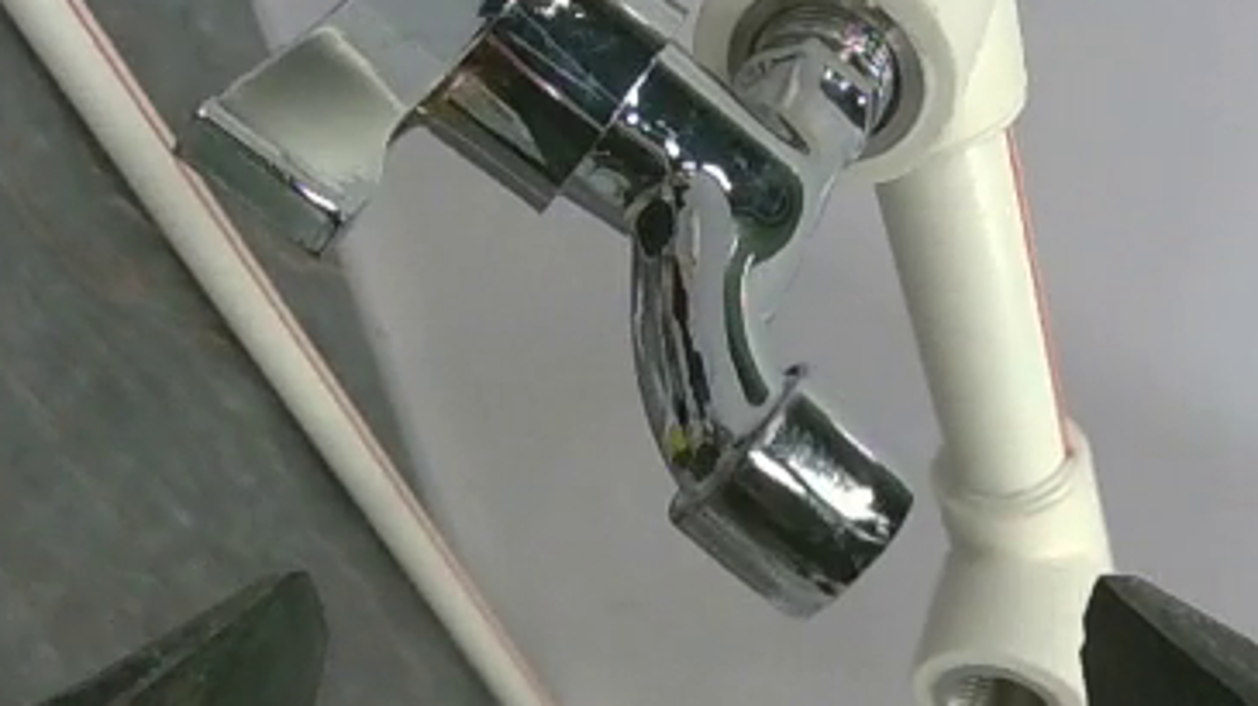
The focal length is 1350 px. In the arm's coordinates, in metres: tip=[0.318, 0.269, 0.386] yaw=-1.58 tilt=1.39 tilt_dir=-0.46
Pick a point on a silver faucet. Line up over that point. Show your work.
Silver faucet: at (501, 39)
Spot straight below the gripper: (696, 594)
Gap right in the image: about -0.026 m
Gap up in the image: about 0.057 m
Image right, in the arm's axes = (cos(yaw), sin(yaw)) = (cos(-1.58), sin(-1.58)) = (-0.009, -1.000)
Image up, in the arm's axes = (-sin(yaw), cos(yaw)) = (1.000, -0.009)
Move = gap right * image right + gap up * image up = -0.026 * (-0.009, -1.000) + 0.057 * (1.000, -0.009) = (0.057, 0.025) m
Target = tip + move = (0.318, 0.269) + (0.057, 0.025) = (0.375, 0.294) m
Distance to move = sqrt(0.057^2 + 0.025^2) = 0.062 m
Lined up before the move (within 0.02 m)? 0.062 >= 0.02, so no
